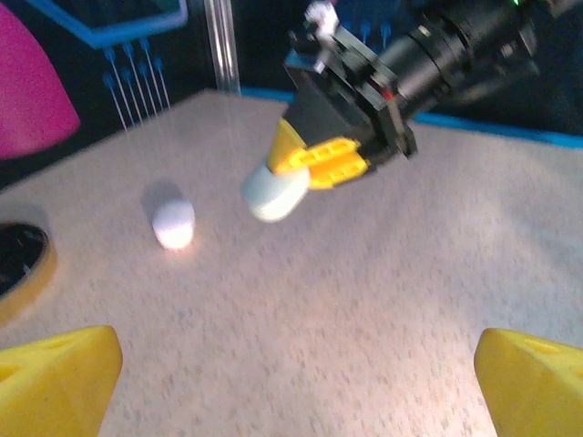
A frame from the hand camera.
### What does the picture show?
A dark robot arm with yellow fingers is at a pale rounded object above a speckled table, with another small white object nearby and a pink object at the upper left.

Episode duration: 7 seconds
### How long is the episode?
The episode lasts 7 seconds.

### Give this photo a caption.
A robot arm reaches over a speckled tabletop with a pale rounded object at its gripper.

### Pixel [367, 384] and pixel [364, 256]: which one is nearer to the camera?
pixel [367, 384]

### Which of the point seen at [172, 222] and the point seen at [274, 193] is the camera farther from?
point seen at [172, 222]

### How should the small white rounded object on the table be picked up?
Gently, gripping it by its sides.

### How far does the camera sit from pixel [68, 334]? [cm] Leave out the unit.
8.0

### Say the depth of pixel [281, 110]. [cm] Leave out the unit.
67.3

